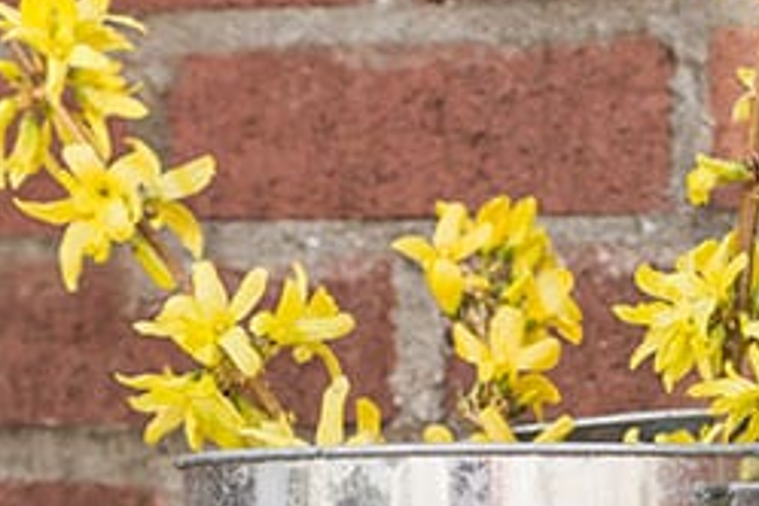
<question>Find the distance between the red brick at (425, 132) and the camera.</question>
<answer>~1922 mm</answer>
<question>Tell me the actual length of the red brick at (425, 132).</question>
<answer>~194 mm</answer>
